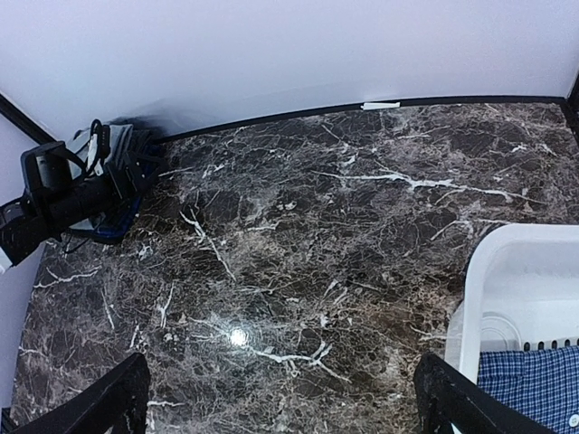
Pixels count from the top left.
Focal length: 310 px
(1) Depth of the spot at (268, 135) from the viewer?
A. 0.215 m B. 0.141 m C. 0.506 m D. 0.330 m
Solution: C.
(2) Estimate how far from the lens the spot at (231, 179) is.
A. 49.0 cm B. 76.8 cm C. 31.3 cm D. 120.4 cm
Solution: A.
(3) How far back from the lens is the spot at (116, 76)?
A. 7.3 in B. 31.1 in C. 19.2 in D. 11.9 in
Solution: C.
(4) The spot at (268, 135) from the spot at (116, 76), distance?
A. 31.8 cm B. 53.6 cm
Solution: A.
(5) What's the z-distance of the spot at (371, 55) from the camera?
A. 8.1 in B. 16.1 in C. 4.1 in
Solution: B.
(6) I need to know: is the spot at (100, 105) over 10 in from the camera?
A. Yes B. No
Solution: A.
